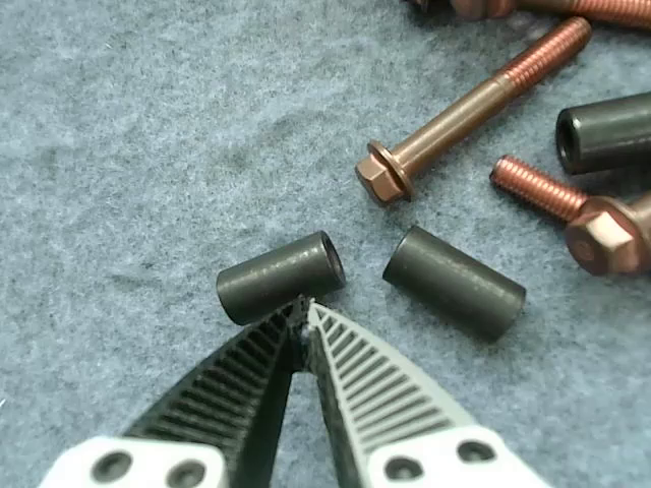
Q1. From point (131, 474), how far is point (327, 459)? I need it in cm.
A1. Approximately 8.0 cm

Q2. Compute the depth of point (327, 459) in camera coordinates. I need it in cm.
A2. Approximately 13.7 cm

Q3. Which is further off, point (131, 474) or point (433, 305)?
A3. Point (433, 305)

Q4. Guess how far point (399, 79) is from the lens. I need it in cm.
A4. Approximately 14.2 cm

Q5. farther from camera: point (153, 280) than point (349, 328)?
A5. Yes

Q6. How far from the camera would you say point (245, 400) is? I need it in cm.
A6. Approximately 9.1 cm

